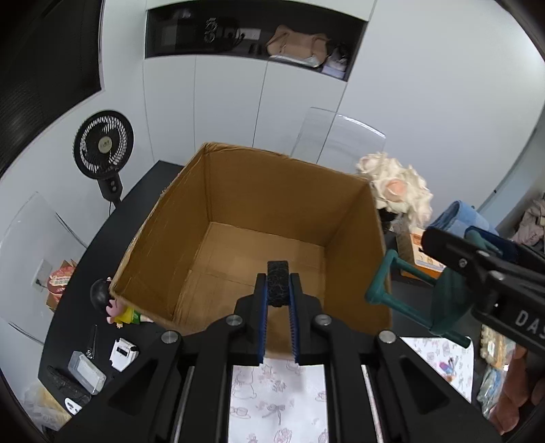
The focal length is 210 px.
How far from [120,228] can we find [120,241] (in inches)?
1.68

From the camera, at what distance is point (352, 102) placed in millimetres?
928

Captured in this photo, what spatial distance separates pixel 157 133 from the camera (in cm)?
125.9

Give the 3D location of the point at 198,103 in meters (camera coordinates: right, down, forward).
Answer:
(-0.484, -0.747, 1.066)

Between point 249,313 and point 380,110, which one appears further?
point 380,110

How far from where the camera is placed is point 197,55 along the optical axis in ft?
2.702

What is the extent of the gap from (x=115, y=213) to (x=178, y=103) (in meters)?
0.998

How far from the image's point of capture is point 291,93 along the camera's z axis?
96.1cm

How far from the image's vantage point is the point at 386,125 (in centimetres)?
96.9

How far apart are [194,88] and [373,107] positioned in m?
1.030

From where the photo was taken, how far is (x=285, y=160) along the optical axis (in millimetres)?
324

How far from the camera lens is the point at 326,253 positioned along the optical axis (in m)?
0.472

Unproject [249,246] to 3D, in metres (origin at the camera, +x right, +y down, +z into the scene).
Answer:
(-0.061, 0.046, 0.450)

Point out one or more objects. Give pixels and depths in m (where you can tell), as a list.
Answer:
- patterned mat [276, 402]: 0.274 m
- fan [104, 144]
- small black wheel [278, 285]: 0.109 m
- open box [259, 211]: 0.425 m
- figurine [114, 303]: 0.244 m

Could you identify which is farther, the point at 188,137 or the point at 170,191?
the point at 188,137

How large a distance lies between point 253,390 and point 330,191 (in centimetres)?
38.2

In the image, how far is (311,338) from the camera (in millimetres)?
69

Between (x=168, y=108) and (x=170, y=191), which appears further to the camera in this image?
(x=168, y=108)
